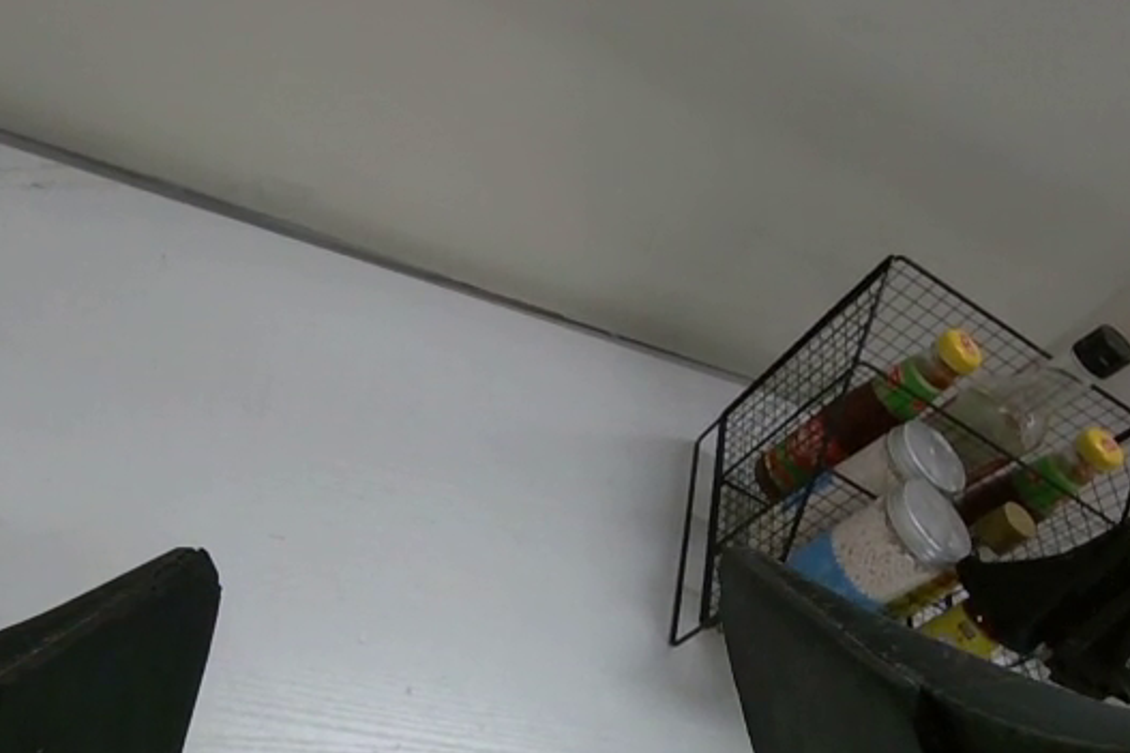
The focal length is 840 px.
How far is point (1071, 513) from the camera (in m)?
0.637
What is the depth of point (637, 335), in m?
0.814
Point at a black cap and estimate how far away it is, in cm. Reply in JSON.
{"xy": [1105, 352], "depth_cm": 53.2}
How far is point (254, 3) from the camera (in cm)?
53.8
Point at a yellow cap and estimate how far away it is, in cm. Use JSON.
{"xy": [1096, 445], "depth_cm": 58.5}
